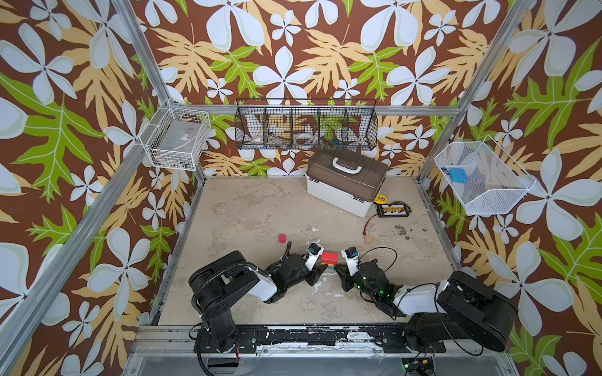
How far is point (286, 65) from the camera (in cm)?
82.6
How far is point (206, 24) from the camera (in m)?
0.73
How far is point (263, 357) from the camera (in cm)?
73.2
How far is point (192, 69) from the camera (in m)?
0.85
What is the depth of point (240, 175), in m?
1.27
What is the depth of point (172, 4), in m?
0.70
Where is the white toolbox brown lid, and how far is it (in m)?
(348, 180), 0.964 m
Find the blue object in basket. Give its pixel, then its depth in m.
(458, 175), 0.872 m
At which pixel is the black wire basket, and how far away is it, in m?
(265, 123), 0.980 m
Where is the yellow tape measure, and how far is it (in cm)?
(381, 199), 111.2 cm
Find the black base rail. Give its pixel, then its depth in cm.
(391, 338), 75.5 cm
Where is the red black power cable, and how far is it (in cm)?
(364, 233), 100.9 cm
